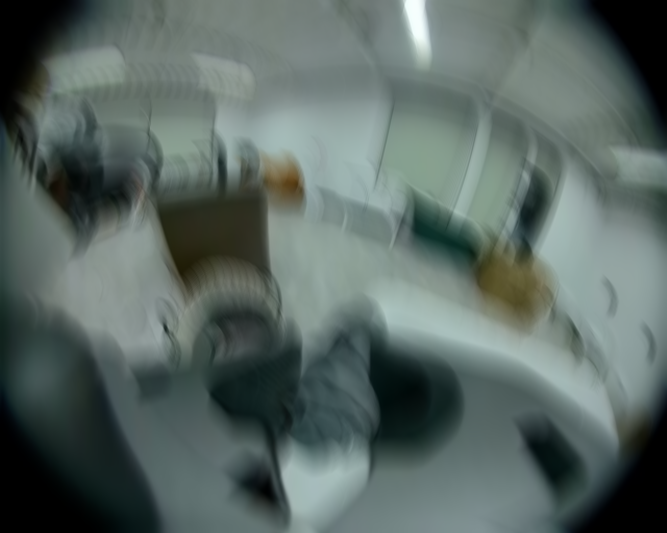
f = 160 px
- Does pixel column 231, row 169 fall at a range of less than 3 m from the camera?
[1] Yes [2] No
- 2
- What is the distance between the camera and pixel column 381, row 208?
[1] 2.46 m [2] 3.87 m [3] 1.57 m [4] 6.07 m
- 1
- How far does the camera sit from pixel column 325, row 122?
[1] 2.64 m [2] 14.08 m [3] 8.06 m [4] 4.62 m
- 1
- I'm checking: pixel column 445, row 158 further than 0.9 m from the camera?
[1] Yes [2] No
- 1
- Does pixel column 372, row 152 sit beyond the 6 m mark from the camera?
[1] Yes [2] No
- 2
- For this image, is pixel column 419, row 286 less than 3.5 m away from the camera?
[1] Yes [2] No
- 1
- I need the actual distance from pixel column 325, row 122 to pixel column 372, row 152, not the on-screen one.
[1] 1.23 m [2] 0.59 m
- 1
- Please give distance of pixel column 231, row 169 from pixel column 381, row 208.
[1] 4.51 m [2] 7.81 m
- 1
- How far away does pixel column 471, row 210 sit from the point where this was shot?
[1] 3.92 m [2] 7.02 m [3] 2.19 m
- 3
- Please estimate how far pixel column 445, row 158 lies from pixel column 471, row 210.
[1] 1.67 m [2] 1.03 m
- 2
